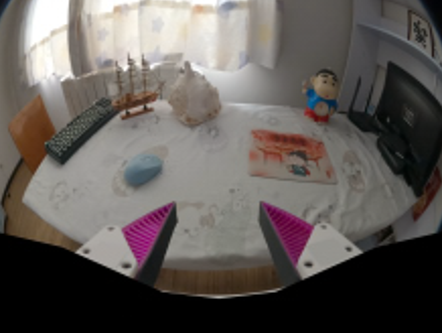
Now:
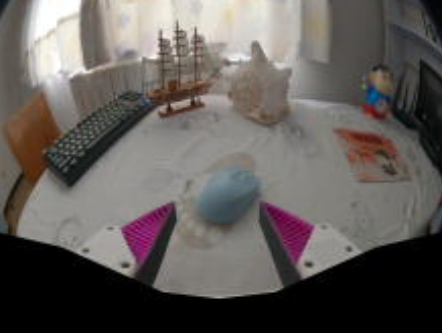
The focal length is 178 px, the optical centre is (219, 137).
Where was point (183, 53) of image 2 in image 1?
[134, 75]
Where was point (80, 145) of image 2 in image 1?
[68, 139]
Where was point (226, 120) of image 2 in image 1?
[163, 122]
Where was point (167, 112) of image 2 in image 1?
[126, 115]
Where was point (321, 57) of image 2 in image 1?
[268, 63]
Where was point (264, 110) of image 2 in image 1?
[190, 115]
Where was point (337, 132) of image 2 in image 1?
[252, 133]
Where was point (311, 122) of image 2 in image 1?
[232, 124]
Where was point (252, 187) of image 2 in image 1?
[152, 166]
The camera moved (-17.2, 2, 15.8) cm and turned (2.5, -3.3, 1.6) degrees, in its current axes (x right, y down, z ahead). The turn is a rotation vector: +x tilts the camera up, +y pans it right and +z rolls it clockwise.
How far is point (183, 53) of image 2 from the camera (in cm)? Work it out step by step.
In image 1: (134, 75)
Lens distortion: too large to triangulate
Estimated depth ≈ 38.1 cm
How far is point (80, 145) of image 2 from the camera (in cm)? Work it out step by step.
In image 1: (68, 139)
Lens distortion: too large to triangulate
Estimated depth ≈ 27.2 cm
